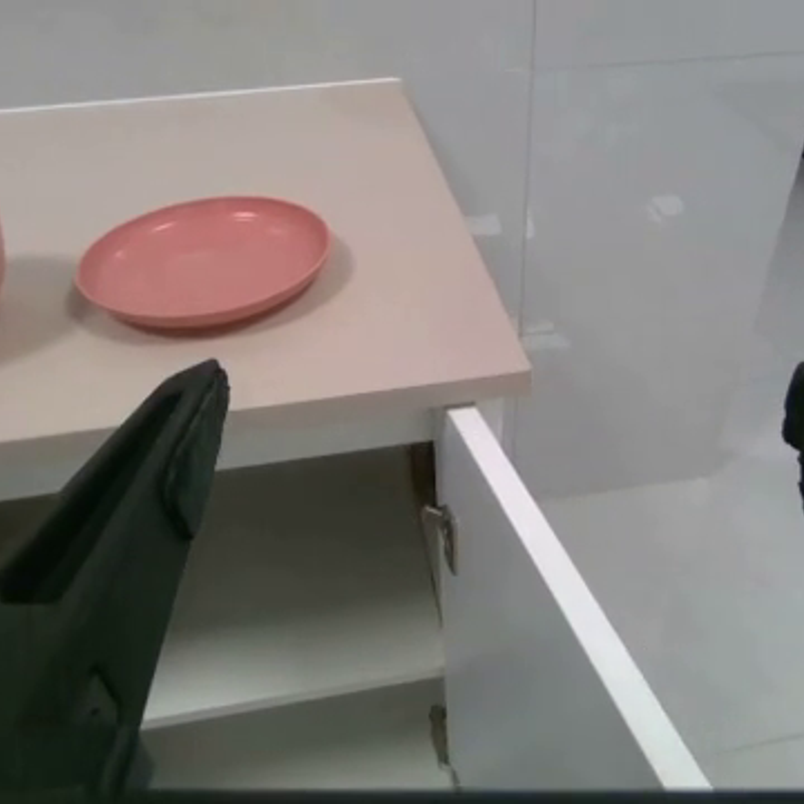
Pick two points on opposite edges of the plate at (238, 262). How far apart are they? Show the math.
Actual size ≈ 16.6 cm
Endpoints: (81, 262), (324, 262)
Size in pixels = 324 - 81 = 243 px
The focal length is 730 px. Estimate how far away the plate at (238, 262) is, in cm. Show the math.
Distance from the camera = focal length * actual size / size in pixels = 730 * 16.6 / 243 = 49.9 cm
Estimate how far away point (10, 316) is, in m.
0.48
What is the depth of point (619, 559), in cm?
122.4
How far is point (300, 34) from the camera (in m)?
0.84
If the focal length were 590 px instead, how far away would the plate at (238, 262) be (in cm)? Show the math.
Distance from the camera = focal length * actual size / size in pixels = 590 * 16.6 / 243 = 40.3 cm
